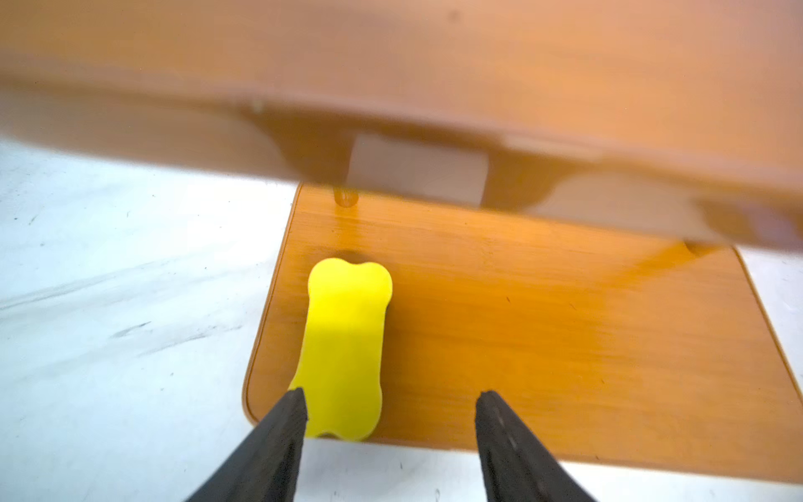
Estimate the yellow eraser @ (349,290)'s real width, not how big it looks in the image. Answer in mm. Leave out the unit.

35

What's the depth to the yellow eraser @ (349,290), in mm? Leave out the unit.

135

